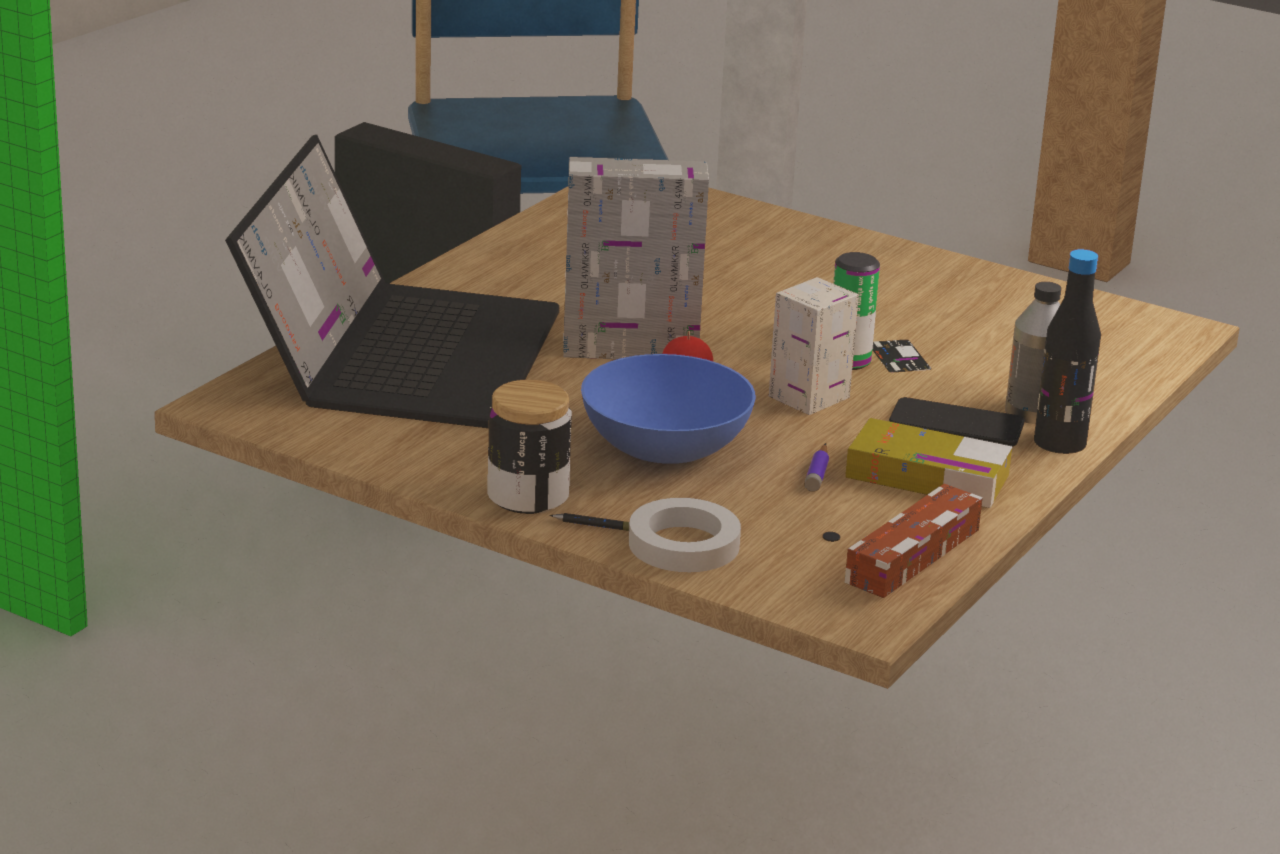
For the log: distance between point column 536, row 579 and the box near column 913, row 540?
=> Around 164 centimetres
what is distance between the pen near column 593, row 521 and point column 890, row 580
=> Around 33 centimetres
Which one is farther, camera-wise: the card near column 899, row 356 or the jar near column 529, row 446?
=> The card
Give the depth of the box near column 913, row 540 relative to the camera.
=> Around 271 centimetres
Compare the depth of point column 890, row 580 and point column 53, row 503; which is closer to the camera?
=> Point column 890, row 580
